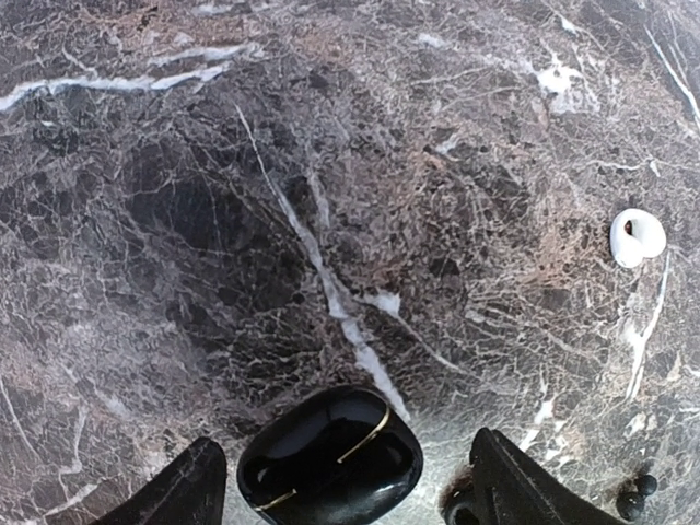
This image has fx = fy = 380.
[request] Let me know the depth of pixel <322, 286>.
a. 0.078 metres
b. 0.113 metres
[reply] b. 0.113 metres
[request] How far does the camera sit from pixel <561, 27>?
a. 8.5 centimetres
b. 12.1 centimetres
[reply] b. 12.1 centimetres
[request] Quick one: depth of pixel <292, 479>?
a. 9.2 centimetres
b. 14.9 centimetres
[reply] a. 9.2 centimetres
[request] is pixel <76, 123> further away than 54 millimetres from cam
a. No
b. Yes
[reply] b. Yes
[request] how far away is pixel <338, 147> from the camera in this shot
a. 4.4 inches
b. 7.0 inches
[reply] a. 4.4 inches
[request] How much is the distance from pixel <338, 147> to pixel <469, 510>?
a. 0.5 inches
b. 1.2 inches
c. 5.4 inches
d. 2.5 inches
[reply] c. 5.4 inches
